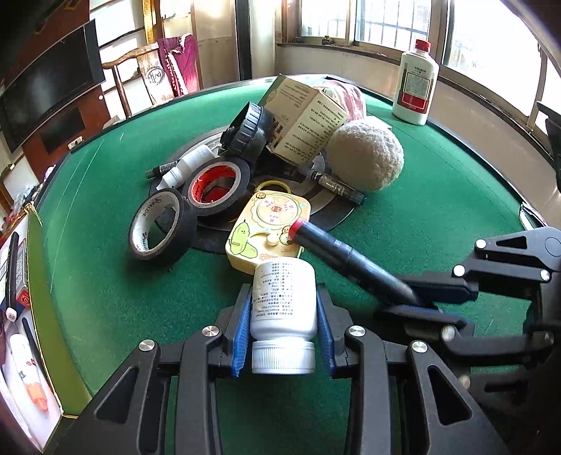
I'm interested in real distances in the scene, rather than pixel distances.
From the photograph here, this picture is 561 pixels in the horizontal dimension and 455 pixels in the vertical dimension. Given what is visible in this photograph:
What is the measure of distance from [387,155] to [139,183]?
25.4cm

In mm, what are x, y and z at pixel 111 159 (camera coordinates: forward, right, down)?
(256, -283, -130)

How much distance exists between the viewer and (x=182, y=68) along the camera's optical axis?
71.7 cm

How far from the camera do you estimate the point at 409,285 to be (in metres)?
0.106

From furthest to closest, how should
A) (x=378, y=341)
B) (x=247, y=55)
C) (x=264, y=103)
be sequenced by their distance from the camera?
(x=247, y=55) > (x=264, y=103) > (x=378, y=341)

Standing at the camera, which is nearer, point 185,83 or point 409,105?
point 409,105

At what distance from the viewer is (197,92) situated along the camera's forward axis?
429mm

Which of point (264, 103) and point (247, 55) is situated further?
point (247, 55)

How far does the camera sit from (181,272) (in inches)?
5.45

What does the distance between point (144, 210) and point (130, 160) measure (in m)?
0.176

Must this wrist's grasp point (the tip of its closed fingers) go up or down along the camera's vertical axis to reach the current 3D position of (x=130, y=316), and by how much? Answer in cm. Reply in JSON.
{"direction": "down", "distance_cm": 2.0}

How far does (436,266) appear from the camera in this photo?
0.452ft

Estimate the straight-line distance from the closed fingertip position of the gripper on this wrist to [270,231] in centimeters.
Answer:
3.9

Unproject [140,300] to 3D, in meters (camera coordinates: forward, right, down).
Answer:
(0.123, -0.100, 0.044)

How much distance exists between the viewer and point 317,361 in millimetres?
104

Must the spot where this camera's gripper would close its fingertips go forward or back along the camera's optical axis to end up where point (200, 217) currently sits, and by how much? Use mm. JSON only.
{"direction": "forward", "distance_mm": 27}

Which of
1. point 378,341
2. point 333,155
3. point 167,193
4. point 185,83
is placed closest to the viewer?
point 378,341

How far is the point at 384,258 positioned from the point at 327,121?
123mm

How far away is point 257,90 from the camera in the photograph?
41.6 centimetres

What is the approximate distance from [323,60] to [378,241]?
5.373 ft

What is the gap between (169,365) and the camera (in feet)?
0.204

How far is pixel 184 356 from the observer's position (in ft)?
0.201

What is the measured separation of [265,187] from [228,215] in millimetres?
50

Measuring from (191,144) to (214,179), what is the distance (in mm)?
119

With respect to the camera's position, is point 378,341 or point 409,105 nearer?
point 378,341

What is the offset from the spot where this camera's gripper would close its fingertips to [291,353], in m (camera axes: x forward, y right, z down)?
(-0.049, 0.004, 0.014)

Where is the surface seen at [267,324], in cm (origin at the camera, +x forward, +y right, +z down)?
(8.7, -0.6, 3.7)
